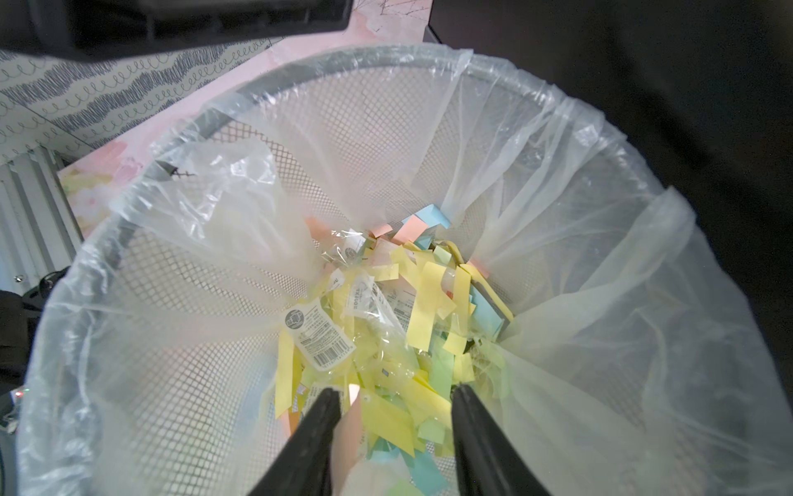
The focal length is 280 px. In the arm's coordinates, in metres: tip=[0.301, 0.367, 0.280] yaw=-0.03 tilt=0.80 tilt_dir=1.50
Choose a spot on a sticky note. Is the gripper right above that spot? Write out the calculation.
Sticky note: at (386, 420)
Where the gripper would land: (388, 370)
Offset right in the picture ~ -0.002 m
Offset up in the picture ~ -0.030 m
Picture right, in the arm's axes = (cos(yaw), sin(yaw)) = (cos(-0.03), sin(-0.03)) = (1.000, -0.030)
Picture up, in the arm's axes = (-sin(yaw), cos(yaw)) = (0.030, 1.000)
Move = offset right * picture right + offset up * picture up = -0.002 * (1.000, -0.030) + (-0.030) * (0.030, 1.000) = (-0.003, -0.030) m
Goal = tip + move = (0.301, 0.367) + (-0.003, -0.030) = (0.298, 0.337) m
Length of the move = sqrt((-0.003)**2 + (-0.030)**2) = 0.030 m
Lined up (within 0.02 m)? 0.030 >= 0.02, so no
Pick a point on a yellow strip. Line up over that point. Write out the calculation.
Yellow strip: at (425, 305)
Where the gripper would land: (388, 370)
Offset right in the picture ~ 0.031 m
Offset up in the picture ~ 0.047 m
Picture right, in the arm's axes = (cos(yaw), sin(yaw)) = (cos(-0.03), sin(-0.03)) = (1.000, -0.030)
Picture up, in the arm's axes = (-sin(yaw), cos(yaw)) = (0.030, 1.000)
Move = offset right * picture right + offset up * picture up = 0.031 * (1.000, -0.030) + 0.047 * (0.030, 1.000) = (0.032, 0.046) m
Goal = tip + move = (0.301, 0.367) + (0.032, 0.046) = (0.333, 0.413) m
Length of the move = sqrt(0.032**2 + 0.046**2) = 0.056 m
Lined up to begin with (within 0.02 m)? 0.056 >= 0.02, so no
